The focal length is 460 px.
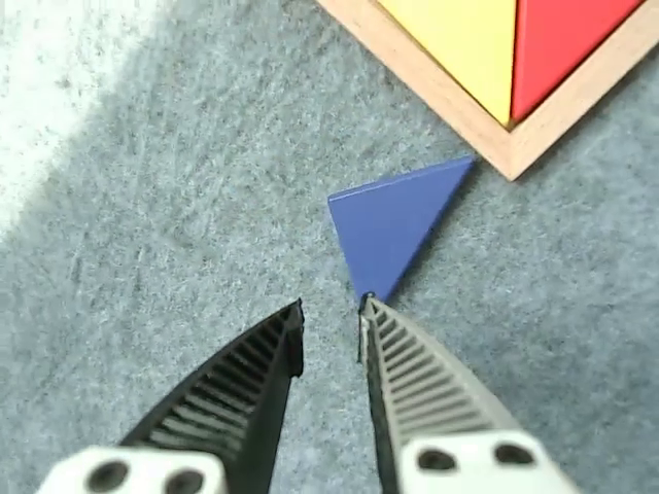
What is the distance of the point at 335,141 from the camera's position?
0.155 m

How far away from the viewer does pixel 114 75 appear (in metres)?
0.163

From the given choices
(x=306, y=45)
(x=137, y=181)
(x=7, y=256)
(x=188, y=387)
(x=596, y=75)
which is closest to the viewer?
(x=188, y=387)

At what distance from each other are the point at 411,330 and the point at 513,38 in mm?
85

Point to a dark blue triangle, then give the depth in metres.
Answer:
(396, 221), 0.149 metres

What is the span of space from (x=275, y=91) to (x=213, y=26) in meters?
0.028

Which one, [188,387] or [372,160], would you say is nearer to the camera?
[188,387]

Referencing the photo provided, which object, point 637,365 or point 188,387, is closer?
point 188,387

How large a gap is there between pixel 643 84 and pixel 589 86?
0.063ft

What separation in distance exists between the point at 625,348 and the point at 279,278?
0.397 feet

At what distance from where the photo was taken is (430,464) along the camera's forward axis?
0.250 ft

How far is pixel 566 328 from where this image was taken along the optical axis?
0.158 metres

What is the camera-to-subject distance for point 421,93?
5.41 inches

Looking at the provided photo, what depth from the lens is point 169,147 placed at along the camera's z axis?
6.55 inches

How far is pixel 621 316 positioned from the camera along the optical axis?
153 mm

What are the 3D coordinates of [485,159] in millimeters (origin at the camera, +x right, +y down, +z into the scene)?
(50, -28, 148)

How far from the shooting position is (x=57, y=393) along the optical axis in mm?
209

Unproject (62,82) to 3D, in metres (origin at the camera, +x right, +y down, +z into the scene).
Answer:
(-0.096, -0.059, 0.167)
